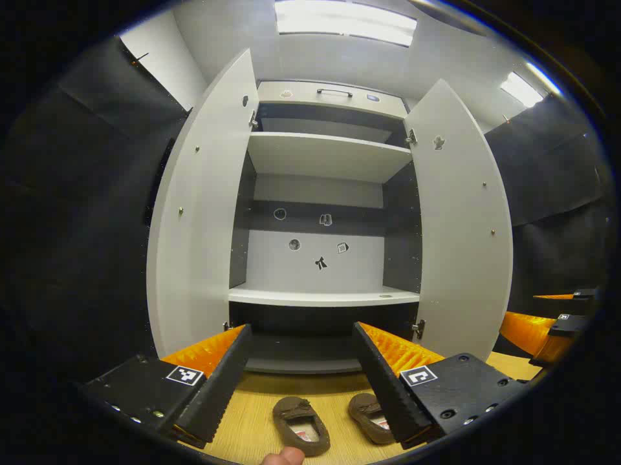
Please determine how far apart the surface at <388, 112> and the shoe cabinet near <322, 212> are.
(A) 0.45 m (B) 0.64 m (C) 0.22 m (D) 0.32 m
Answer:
A
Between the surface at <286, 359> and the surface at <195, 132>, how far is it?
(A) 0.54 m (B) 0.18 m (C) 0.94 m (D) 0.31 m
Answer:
A
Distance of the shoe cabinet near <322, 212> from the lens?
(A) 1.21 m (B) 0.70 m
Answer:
B
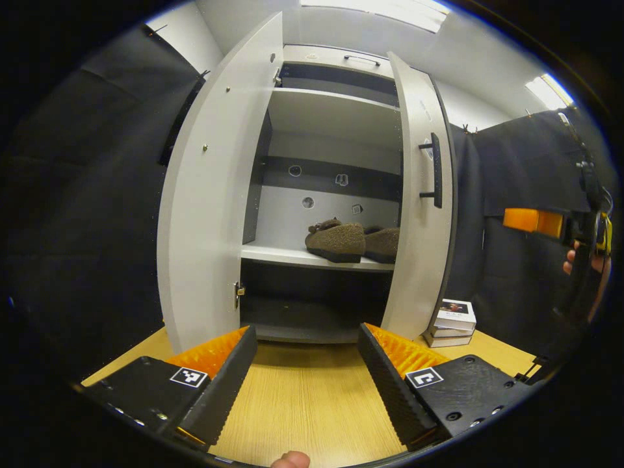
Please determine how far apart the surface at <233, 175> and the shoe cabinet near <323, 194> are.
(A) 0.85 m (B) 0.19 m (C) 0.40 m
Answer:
C
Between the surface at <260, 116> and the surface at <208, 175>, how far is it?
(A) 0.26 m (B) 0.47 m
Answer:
A
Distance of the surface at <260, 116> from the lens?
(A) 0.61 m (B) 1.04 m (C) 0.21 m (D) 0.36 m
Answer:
D
